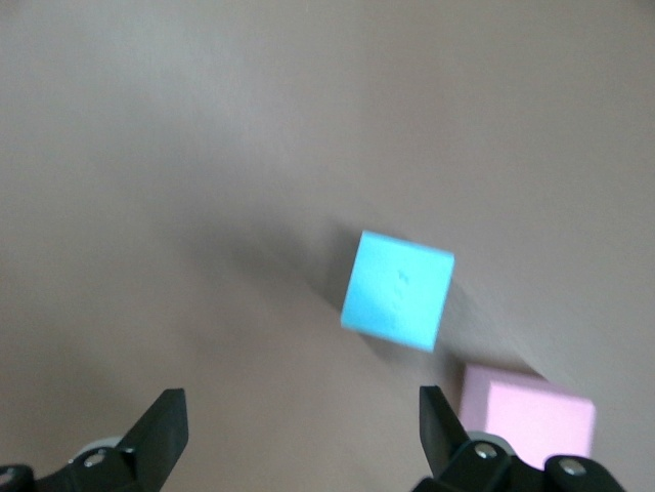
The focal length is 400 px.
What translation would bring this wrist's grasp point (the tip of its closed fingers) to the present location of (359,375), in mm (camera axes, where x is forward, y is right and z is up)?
(133, 33, -36)

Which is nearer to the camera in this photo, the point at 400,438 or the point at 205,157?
the point at 400,438

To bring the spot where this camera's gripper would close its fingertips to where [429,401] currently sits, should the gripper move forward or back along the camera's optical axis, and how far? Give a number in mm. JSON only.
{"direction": "back", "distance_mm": 29}

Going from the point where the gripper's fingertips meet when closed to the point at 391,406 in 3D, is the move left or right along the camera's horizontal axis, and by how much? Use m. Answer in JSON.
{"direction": "right", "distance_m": 0.056}

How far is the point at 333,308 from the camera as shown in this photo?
30.3 centimetres

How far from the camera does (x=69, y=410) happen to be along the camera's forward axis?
31.6 centimetres

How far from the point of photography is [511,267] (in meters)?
0.293

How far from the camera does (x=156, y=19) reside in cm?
34.2

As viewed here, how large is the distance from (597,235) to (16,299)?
46.5 cm

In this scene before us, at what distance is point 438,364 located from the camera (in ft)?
0.958

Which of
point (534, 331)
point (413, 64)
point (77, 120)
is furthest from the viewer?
point (77, 120)

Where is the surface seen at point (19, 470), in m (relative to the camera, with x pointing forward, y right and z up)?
(0.097, -0.077, -0.055)

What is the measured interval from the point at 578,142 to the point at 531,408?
19.8 centimetres

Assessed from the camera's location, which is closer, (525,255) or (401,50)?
(525,255)

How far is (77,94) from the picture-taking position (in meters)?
0.343

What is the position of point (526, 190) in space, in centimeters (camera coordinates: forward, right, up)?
(29.8, 14.8, 4.3)

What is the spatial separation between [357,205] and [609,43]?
0.230 m

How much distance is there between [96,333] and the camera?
32.0 cm

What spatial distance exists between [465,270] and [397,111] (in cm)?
13.5

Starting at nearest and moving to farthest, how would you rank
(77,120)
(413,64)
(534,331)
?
(534,331), (413,64), (77,120)

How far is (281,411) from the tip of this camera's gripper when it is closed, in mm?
152

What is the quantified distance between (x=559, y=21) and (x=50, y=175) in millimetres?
437

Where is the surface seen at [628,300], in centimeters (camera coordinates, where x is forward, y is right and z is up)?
(28.3, 21.6, -3.8)

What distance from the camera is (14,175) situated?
0.342 m

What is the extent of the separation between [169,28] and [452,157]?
26.6cm

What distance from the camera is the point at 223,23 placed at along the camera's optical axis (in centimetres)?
33.6

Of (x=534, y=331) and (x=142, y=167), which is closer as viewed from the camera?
(x=534, y=331)
